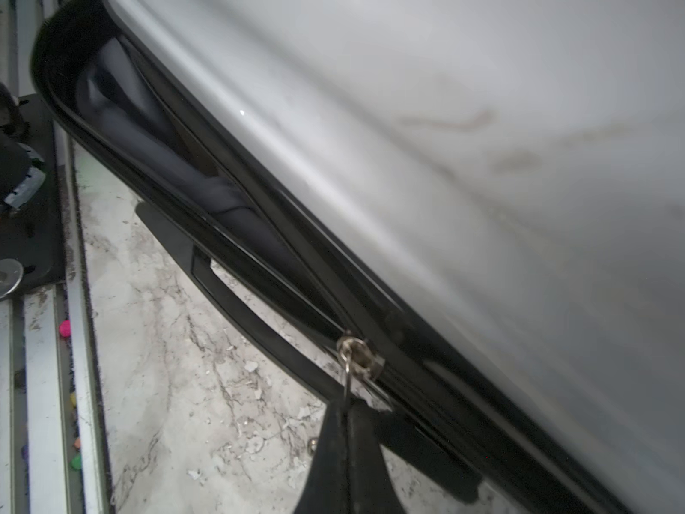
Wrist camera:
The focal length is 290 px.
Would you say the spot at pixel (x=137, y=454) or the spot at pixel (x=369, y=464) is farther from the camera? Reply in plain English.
In this photo, of the spot at pixel (x=137, y=454) and the spot at pixel (x=369, y=464), the more distant one is the spot at pixel (x=137, y=454).
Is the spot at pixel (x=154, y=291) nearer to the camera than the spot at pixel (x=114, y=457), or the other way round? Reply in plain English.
Of the spot at pixel (x=114, y=457) and the spot at pixel (x=154, y=291), the one in front from the camera's view is the spot at pixel (x=114, y=457).
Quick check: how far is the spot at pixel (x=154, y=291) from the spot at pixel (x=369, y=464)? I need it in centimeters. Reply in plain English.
As the crow flies, the spot at pixel (x=154, y=291) to the spot at pixel (x=369, y=464) is 22.0 cm.
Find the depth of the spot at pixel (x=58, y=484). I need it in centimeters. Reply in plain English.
The spot at pixel (x=58, y=484) lies at roughly 17.5 cm from the camera.
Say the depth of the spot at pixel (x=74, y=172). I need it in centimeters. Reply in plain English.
The distance from the camera to the spot at pixel (x=74, y=172) is 26.3 cm.
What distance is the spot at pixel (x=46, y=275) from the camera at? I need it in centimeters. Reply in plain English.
Relative to the camera, the spot at pixel (x=46, y=275) sits at a depth of 21.4 cm.
